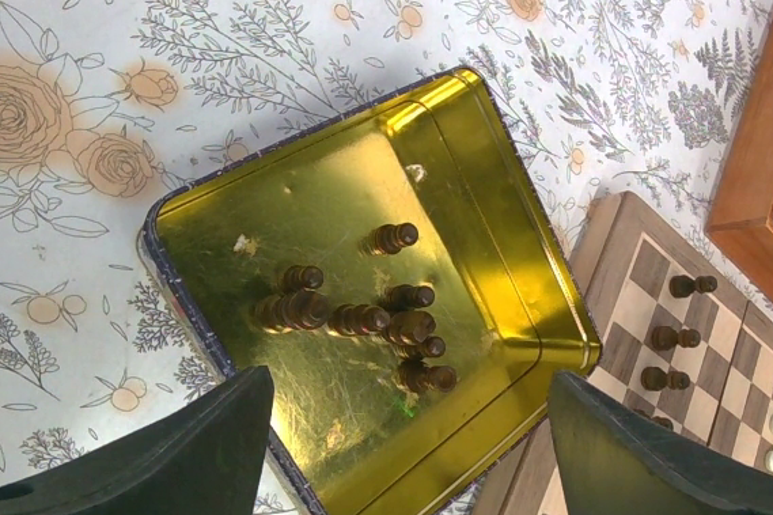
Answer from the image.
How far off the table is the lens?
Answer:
about 275 mm
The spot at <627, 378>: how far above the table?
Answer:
about 23 mm
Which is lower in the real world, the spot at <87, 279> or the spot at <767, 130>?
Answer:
the spot at <87, 279>
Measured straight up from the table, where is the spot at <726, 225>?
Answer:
about 18 mm
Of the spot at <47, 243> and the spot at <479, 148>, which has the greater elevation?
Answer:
the spot at <479, 148>
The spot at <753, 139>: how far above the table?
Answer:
about 17 mm
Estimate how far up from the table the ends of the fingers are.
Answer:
about 144 mm
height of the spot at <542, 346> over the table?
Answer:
about 20 mm
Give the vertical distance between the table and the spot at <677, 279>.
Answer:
about 28 mm
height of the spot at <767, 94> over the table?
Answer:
about 16 mm
